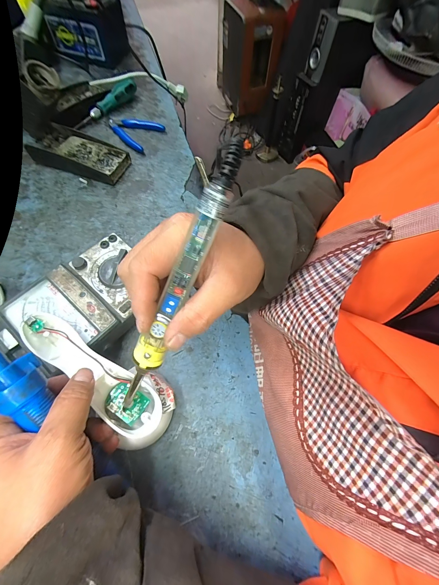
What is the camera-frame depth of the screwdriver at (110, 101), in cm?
51.0
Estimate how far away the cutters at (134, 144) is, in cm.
49.6
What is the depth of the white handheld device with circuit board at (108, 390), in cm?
25.0
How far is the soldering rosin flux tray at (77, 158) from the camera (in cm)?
44.2
